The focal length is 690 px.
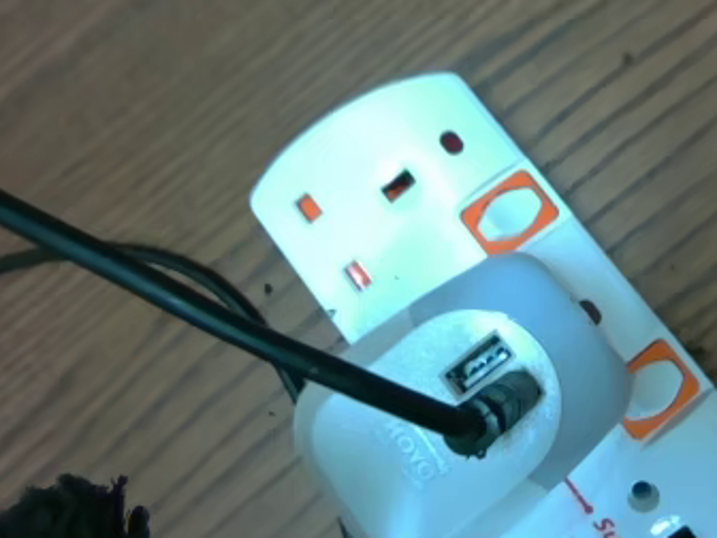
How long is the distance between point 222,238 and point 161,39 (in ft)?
0.221

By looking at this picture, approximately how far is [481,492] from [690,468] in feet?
0.183

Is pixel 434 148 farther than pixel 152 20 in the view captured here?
No

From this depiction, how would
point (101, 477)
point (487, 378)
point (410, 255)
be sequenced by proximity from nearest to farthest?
point (487, 378) → point (410, 255) → point (101, 477)

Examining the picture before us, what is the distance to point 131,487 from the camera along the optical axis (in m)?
0.226

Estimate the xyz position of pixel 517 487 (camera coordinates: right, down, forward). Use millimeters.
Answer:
(31, 42, 131)

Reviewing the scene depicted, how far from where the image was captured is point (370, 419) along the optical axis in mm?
141

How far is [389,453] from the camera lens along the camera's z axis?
139 millimetres

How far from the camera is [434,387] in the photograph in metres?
0.137

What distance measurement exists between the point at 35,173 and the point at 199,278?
0.071m

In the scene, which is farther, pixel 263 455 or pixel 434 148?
pixel 263 455

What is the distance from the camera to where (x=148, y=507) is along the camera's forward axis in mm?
224

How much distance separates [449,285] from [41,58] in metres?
0.173

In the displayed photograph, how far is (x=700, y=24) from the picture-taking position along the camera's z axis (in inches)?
6.96

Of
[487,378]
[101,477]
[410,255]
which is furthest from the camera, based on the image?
[101,477]

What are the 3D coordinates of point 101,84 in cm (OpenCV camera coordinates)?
(-8.1, -5.9, 23.6)

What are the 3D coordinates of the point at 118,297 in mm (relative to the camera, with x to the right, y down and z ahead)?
(-74, 9, 230)

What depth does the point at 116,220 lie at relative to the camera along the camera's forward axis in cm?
23.2

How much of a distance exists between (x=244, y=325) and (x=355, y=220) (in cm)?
8.4

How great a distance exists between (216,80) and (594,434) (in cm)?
15.7

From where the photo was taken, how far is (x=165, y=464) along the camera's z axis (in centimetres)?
22.3

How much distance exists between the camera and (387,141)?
0.177 meters

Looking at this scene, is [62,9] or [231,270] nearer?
[231,270]
